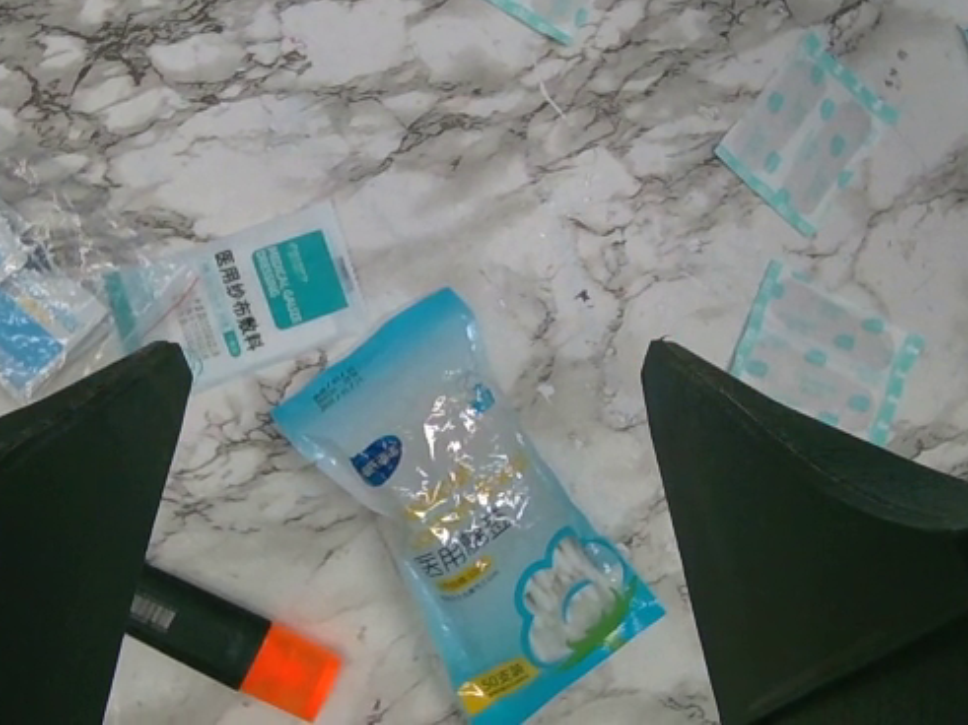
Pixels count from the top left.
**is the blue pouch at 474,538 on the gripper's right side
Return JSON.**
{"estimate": true}

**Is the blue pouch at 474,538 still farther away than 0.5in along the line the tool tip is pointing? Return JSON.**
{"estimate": true}

